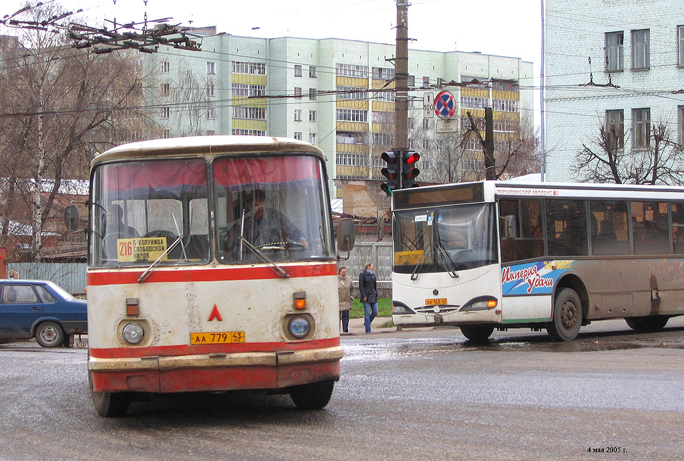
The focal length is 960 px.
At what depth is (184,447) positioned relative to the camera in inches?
289

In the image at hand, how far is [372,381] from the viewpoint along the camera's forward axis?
36.7 feet

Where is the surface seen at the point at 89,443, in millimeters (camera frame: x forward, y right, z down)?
(7676, -2028, 1709)

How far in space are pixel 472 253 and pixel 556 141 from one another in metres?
31.3

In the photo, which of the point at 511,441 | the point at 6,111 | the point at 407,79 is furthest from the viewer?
the point at 6,111

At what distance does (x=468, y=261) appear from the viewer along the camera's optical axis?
15750 mm

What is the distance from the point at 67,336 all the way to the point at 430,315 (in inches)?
371

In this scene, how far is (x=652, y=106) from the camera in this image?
1672 inches

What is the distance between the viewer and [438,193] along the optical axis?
16.3 m

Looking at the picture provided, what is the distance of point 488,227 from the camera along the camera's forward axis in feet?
51.4

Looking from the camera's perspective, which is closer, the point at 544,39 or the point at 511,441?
the point at 511,441

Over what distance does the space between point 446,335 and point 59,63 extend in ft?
72.9

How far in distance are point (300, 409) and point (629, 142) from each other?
37.1 meters

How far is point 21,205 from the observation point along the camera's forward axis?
116 ft

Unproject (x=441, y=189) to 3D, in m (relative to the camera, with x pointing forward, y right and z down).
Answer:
(16.22, 1.68, -0.70)

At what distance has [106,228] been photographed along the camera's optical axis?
8.35m

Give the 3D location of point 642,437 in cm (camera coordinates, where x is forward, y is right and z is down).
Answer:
(741, 233, 160)

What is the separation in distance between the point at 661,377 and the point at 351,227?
4.36 m

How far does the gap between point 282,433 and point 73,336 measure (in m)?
15.2

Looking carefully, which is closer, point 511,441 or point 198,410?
point 511,441

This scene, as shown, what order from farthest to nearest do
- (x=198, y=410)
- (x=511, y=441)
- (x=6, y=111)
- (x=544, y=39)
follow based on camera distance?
(x=544, y=39) > (x=6, y=111) > (x=198, y=410) > (x=511, y=441)

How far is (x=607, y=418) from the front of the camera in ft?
27.1

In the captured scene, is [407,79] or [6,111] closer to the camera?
[407,79]
